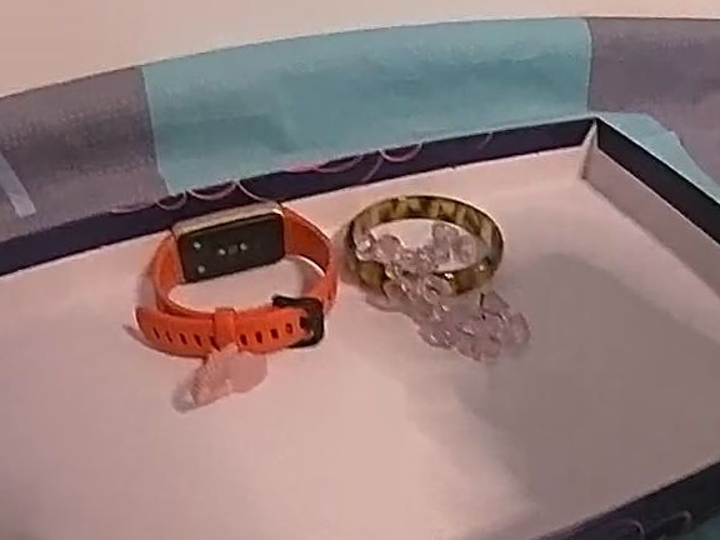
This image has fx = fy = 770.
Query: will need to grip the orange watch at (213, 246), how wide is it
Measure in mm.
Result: 69 mm.
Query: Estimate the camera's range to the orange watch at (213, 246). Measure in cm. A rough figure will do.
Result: 27 cm.
